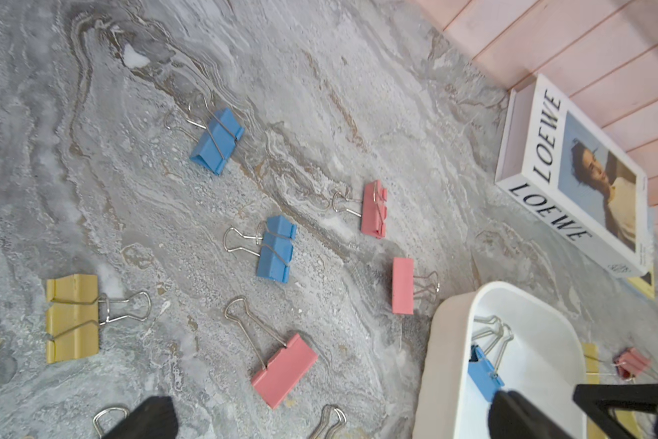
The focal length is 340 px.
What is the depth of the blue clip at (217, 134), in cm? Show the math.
Actual span: about 5.3 cm
Edge pixels: (201, 164), (231, 110)
Span in pixels = sqrt((231 - 201)^2 + (164 - 110)^2) = 62 px
Distance from the camera = focal length * actual span / span in pixels = 340 * 5.3 / 62 = 29.1 cm
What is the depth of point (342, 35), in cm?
39.2
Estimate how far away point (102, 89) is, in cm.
27.0
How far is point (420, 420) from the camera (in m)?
0.310
